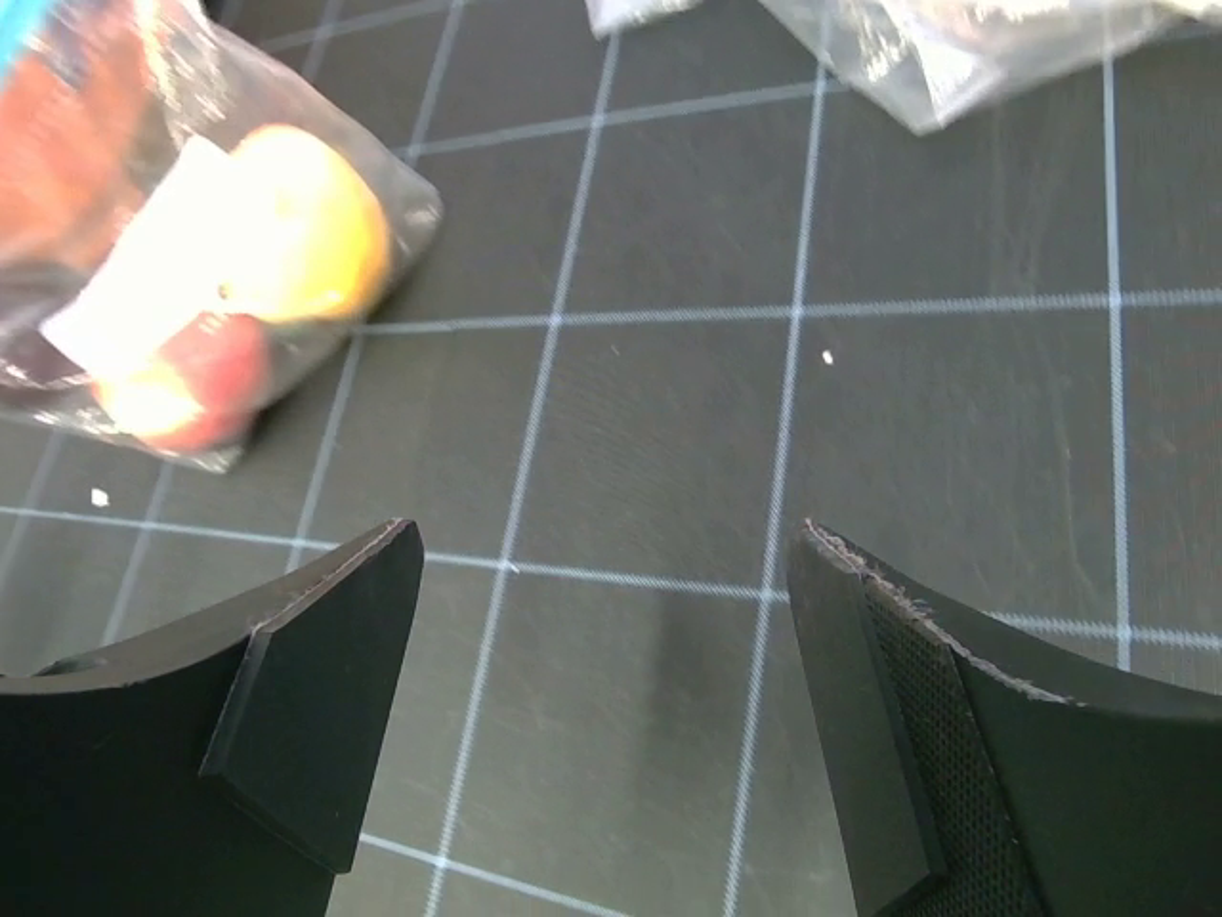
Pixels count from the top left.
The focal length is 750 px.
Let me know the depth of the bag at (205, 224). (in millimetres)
The bag at (205, 224) sits about 303mm away.

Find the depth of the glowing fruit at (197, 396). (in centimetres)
I'd say 32.3cm.

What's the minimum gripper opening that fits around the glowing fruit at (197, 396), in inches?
Looks like 2.8in.

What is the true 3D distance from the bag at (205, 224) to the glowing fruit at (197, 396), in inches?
About 2.9in, straight-line.

